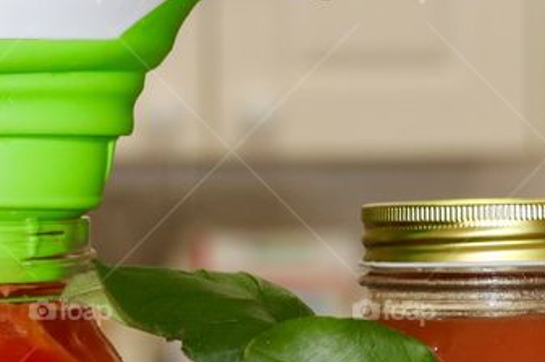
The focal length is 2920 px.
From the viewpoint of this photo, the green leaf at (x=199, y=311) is 0.82 metres away.
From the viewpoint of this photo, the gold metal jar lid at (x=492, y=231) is 0.82 metres away.
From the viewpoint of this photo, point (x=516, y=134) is 2.16 metres away.
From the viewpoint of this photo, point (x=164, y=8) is 0.80 metres away.
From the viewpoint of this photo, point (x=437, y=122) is 2.16 metres away.
